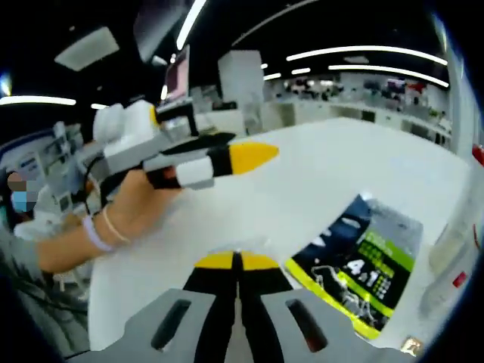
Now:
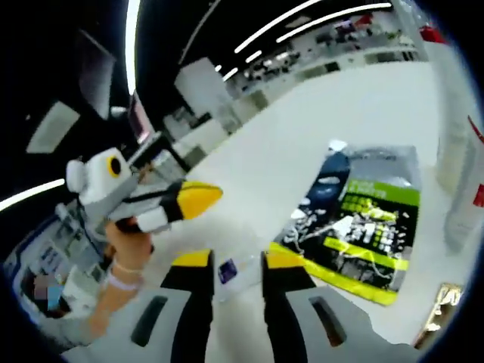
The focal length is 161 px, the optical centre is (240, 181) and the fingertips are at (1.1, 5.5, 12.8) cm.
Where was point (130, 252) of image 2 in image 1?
[128, 214]
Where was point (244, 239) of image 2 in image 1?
[259, 245]
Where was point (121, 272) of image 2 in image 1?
[105, 227]
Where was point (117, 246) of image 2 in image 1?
[119, 200]
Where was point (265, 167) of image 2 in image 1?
[292, 183]
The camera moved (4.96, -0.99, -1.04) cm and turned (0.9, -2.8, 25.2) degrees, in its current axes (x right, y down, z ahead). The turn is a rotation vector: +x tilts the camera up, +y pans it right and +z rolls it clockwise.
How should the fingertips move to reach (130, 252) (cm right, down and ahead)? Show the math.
In image 1: (128, 214)
Lens distortion: too large to triangulate
Depth ≈ 17.1 cm
Right of the camera ≈ -15.4 cm
Down from the camera ≈ 10.1 cm
From the fingertips = (right, down, depth) - fingertips = (-15.4, 10.1, 17.1) - (1.1, 5.5, 12.8) = (-16.5, 4.6, 4.3) cm
Would closing now pinch that exact spot? no
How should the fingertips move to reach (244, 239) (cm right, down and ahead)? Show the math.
In image 1: (259, 245)
Lens distortion: small
With the camera's turn undone = (259, 245) rotated by (-0.9, 2.8, -25.2) degrees = (293, 232)
Parallax in x = 293 - 244 = 49 px
Pixels from centre = 293 - 240 = 53 px
Depth = (focal length × move right - pixels from centre × move ahead) / parallax = (161 × 4.96 - 53 × (-1.04)) / 49 = (798.56 - (-55.12)) / 49 = 853.68 / 49 = 17.4 cm
Right of the camera ≈ 0.6 cm
Down from the camera ≈ 6.7 cm
From the fingertips = (right, down, depth) - fingertips = (0.6, 6.7, 17.4) - (1.1, 5.5, 12.8) = (-0.5, 1.2, 4.6) cm
Would closing now pinch that exact spot? no
